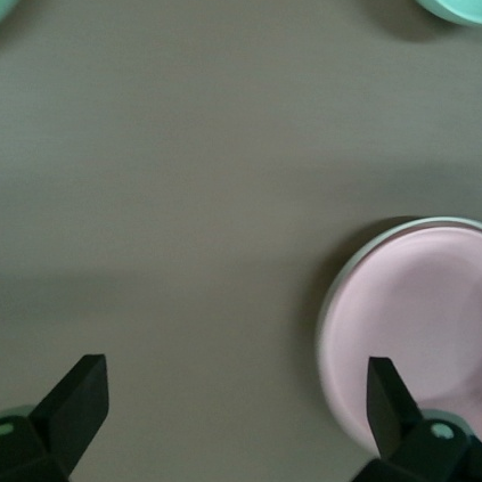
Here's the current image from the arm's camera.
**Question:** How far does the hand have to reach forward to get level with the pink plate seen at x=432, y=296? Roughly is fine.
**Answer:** 198mm

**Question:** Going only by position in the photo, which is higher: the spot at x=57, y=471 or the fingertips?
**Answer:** The fingertips

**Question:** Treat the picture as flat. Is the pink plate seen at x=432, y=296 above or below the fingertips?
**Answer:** Above

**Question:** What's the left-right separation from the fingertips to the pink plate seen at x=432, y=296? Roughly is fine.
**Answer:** Right 148mm

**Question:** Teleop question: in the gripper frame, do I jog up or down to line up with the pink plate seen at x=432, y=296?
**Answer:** Down

